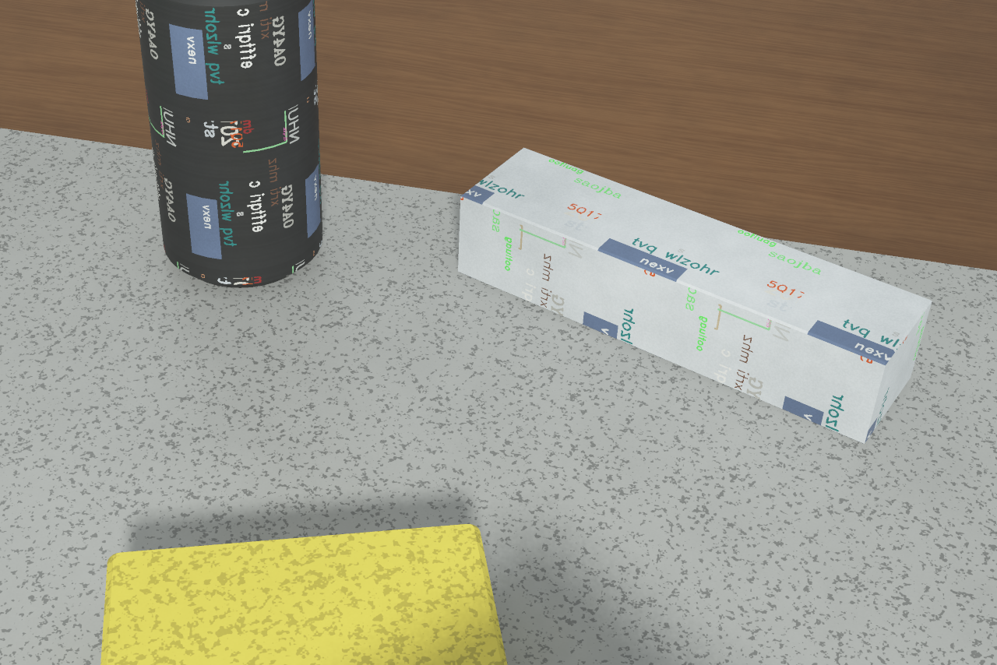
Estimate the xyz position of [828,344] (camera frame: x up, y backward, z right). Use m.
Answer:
(-0.004, -0.531, 0.118)

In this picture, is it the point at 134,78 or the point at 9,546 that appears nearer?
the point at 9,546

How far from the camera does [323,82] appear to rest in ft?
7.33

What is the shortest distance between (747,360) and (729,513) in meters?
0.07

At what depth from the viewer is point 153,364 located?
22.16 inches

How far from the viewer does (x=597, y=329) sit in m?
0.59

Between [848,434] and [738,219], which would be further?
[738,219]

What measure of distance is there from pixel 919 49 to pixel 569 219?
6.519 feet

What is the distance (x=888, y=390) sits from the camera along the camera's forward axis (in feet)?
1.79

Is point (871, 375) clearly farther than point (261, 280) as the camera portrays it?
No

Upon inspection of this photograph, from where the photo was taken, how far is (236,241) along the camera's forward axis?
0.58m

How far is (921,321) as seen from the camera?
0.55 metres

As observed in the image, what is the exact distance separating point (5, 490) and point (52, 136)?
23.7 centimetres

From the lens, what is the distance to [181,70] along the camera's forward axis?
21.21 inches

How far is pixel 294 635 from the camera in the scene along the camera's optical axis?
41.8 centimetres

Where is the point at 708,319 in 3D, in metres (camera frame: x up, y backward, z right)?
(0.005, -0.556, 0.079)

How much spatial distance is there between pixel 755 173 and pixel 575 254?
5.107ft

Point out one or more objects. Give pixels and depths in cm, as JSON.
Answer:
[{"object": "box", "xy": [694, 290], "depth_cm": 55.3}]
